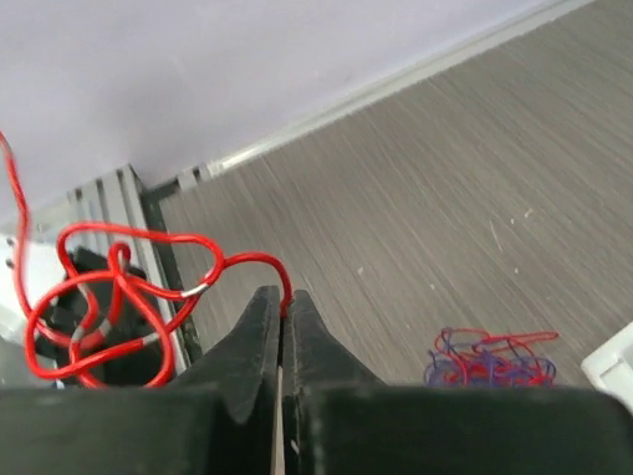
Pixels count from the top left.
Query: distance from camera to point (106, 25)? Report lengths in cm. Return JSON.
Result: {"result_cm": 57.4}
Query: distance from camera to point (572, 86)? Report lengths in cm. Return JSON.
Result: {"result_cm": 60.6}
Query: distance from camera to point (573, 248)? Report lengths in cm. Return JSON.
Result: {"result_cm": 48.0}
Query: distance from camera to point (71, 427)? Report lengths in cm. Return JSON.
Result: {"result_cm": 3.2}
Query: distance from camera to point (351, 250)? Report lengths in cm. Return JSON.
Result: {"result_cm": 53.5}
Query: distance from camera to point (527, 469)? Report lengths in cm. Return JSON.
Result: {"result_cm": 3.2}
